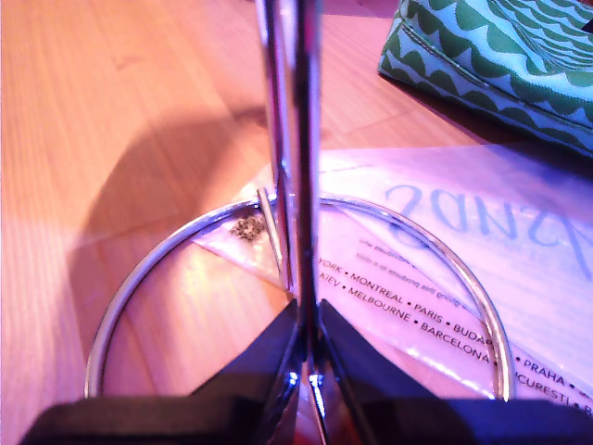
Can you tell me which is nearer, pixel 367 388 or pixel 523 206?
pixel 367 388

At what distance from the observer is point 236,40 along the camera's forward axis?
11.18 inches

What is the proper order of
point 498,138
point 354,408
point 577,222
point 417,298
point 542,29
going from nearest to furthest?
point 354,408
point 417,298
point 577,222
point 498,138
point 542,29

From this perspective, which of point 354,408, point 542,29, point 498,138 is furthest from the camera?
point 542,29

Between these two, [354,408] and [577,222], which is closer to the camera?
[354,408]

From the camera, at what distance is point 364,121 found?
0.732 ft

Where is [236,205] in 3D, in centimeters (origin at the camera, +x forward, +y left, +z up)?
(17.8, 2.8, 0.8)

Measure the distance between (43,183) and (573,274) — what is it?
228mm

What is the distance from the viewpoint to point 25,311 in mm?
151

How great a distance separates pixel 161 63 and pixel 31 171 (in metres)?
0.108

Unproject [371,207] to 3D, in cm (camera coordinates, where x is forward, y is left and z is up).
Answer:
(17.9, -2.9, 0.8)

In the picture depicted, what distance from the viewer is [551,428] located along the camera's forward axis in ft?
0.171

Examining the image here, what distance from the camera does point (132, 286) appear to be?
0.155 metres

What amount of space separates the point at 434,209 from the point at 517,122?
6.2 centimetres

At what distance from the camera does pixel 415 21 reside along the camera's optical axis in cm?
21.5

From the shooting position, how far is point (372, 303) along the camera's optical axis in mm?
151

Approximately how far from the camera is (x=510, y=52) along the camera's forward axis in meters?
0.184

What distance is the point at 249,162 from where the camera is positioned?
20.3 centimetres

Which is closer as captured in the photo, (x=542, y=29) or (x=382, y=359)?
(x=382, y=359)

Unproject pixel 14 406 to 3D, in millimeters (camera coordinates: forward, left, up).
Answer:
(129, 89, -56)

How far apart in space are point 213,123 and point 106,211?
0.241 ft

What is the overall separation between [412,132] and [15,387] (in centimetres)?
19.7

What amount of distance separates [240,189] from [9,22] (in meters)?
0.259
